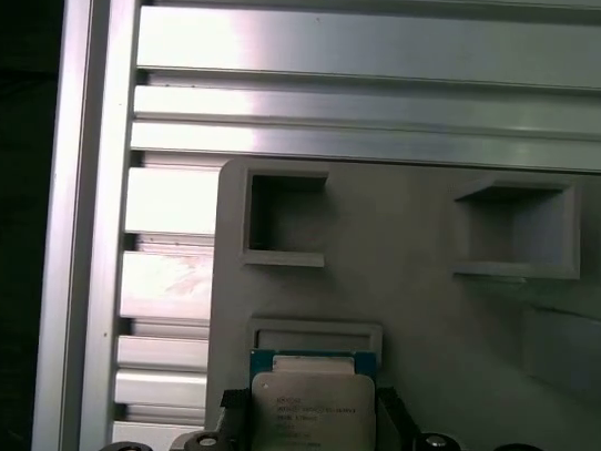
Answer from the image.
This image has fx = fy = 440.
Which object lies further away from the lens, the spot at pixel [277, 364] or the spot at pixel [183, 229]?
(1) the spot at pixel [183, 229] (2) the spot at pixel [277, 364]

(1)

Of the spot at pixel [6, 12] and the spot at pixel [230, 213], which is a longer way from the camera?
(1) the spot at pixel [230, 213] (2) the spot at pixel [6, 12]

(2)

In this picture, how far from the camera is the spot at pixel [517, 162]?
(1) 12.4 centimeters (2) 36.2 centimeters (3) 7.2 centimeters (4) 21.2 centimeters

(4)

